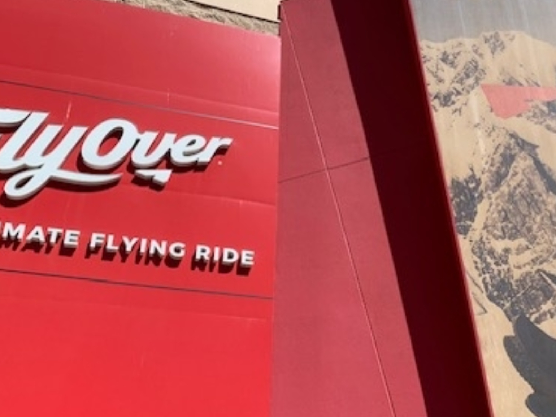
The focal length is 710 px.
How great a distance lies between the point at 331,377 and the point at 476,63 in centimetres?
406

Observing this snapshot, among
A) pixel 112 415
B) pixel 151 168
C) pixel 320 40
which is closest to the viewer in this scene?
pixel 112 415

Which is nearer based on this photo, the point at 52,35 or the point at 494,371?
the point at 494,371

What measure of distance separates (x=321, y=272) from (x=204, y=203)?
144 centimetres

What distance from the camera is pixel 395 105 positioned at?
8591 millimetres

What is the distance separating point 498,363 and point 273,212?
2830 mm

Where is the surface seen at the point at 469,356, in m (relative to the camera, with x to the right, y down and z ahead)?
(1.87, 1.45, 6.92)

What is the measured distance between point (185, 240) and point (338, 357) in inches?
75.4

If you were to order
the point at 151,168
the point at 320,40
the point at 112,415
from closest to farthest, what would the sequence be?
the point at 112,415 → the point at 151,168 → the point at 320,40

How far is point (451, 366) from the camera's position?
6878 millimetres

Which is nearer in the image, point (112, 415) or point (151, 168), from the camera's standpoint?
point (112, 415)

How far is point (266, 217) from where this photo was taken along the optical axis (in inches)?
305

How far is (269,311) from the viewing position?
715 centimetres

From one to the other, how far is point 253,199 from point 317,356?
188cm

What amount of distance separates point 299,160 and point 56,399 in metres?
3.56

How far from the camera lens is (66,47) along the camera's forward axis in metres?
8.28

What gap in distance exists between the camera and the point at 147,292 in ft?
22.8

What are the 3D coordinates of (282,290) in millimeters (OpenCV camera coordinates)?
(51, 828, 7349)

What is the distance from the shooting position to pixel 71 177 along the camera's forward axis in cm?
738

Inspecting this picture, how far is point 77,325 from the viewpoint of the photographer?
21.8 ft

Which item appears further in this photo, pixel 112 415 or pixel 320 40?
pixel 320 40

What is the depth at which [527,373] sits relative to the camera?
6378 millimetres

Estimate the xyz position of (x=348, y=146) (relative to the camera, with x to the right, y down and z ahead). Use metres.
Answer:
(0.83, -0.74, 8.31)
